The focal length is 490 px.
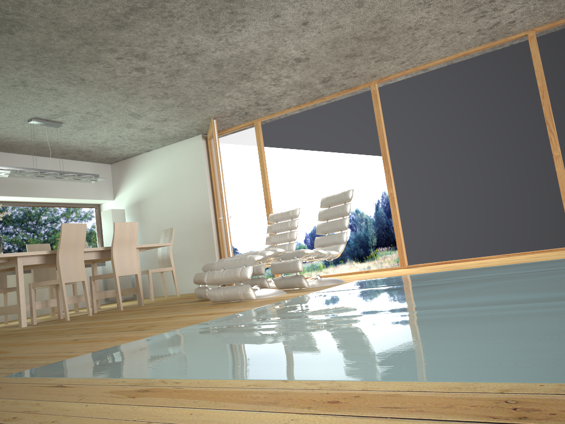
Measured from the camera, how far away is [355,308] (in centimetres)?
262

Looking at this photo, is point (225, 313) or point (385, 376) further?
point (225, 313)

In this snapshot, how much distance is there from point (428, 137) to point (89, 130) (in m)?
4.54

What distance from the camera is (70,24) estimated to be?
4017mm

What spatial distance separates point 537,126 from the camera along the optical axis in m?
5.38

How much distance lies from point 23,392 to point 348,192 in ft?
13.4

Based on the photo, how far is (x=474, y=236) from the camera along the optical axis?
5681 millimetres

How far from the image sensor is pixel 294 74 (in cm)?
578

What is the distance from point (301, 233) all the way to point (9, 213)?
363 cm

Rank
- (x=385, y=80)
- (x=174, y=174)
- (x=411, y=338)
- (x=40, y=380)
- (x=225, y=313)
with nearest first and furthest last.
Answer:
(x=411, y=338) → (x=40, y=380) → (x=225, y=313) → (x=385, y=80) → (x=174, y=174)

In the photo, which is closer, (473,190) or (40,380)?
(40,380)

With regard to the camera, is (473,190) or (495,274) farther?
(473,190)

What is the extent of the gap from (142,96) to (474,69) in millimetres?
3938

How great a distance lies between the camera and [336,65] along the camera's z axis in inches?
224

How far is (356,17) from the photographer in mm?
4577

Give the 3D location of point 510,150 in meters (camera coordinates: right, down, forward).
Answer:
(2.57, -0.53, 5.51)

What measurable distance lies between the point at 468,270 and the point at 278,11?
2.80 m

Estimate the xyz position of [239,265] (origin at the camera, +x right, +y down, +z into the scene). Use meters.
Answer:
(-0.39, 0.61, 4.42)

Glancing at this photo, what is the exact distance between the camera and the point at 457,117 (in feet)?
19.1

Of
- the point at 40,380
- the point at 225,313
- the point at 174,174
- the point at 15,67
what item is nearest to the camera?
the point at 40,380

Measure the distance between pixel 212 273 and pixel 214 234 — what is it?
313 cm

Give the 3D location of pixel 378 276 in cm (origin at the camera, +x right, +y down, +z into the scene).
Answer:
(102, 84, 518)

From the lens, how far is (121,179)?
8720 millimetres
